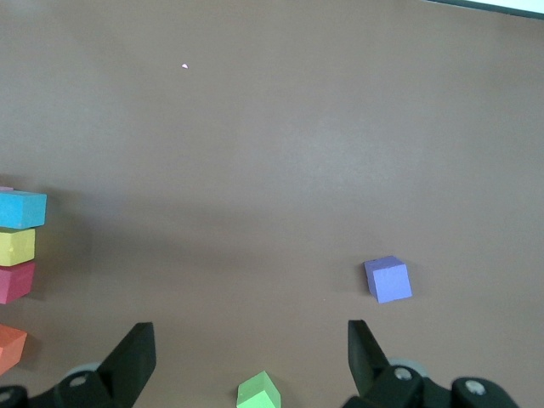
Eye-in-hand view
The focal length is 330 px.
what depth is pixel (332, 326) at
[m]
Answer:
0.629 m
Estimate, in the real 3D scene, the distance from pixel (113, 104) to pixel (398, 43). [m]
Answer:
0.528 m
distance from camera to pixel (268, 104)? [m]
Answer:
0.597 m
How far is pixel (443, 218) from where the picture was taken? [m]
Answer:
0.608 m
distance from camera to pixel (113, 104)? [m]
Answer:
0.601 m
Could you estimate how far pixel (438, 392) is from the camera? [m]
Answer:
0.102 m
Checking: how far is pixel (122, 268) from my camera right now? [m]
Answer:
0.627 m
